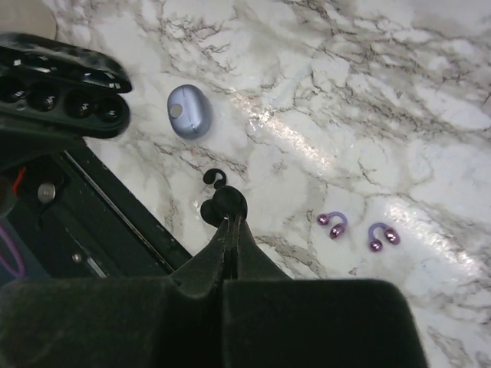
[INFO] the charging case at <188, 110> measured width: 5.0 cm
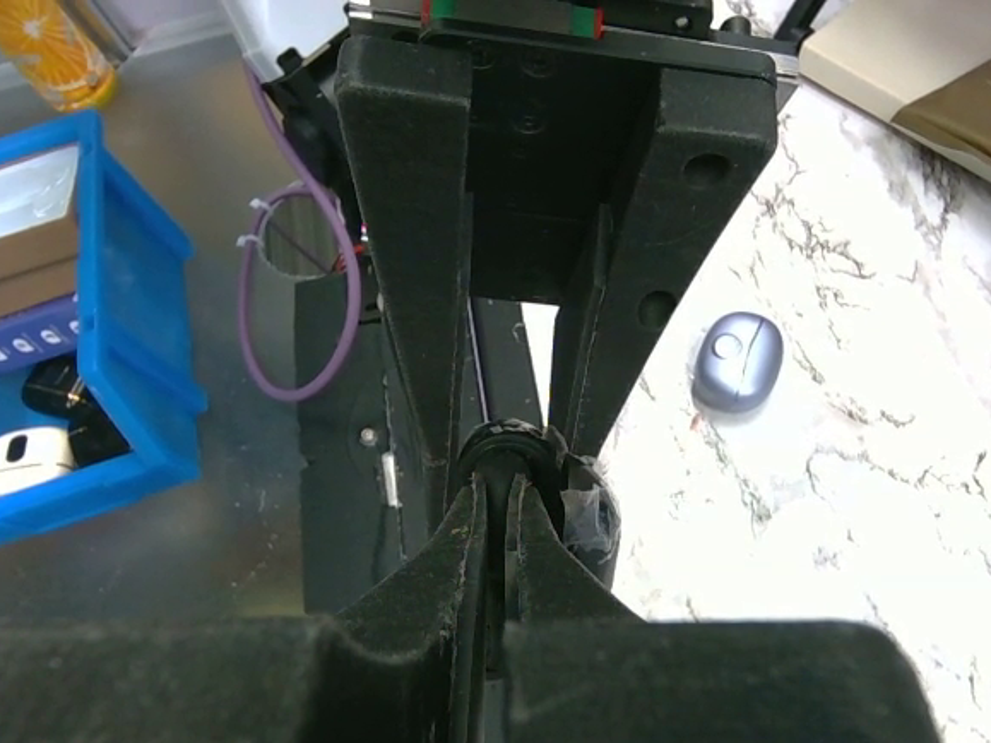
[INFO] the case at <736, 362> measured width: 4.9 cm
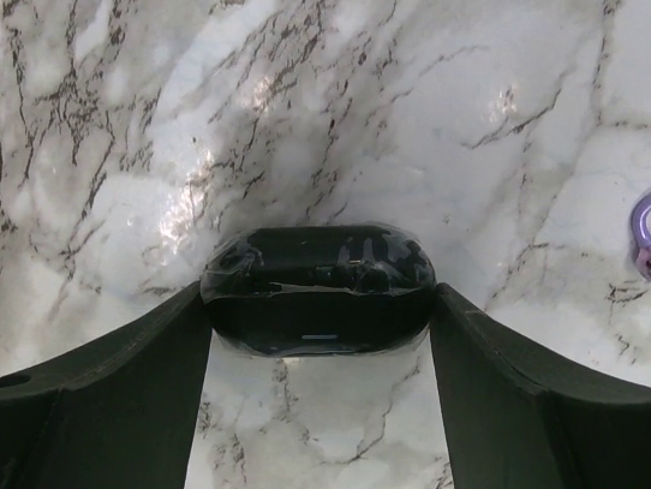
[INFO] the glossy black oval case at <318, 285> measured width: 3.6 cm
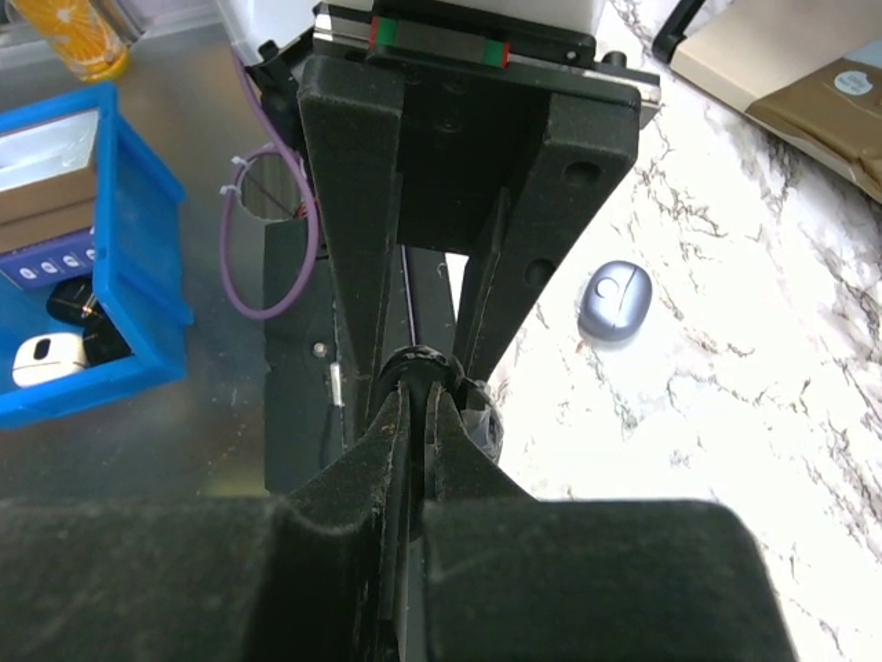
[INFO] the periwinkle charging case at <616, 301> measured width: 4.7 cm
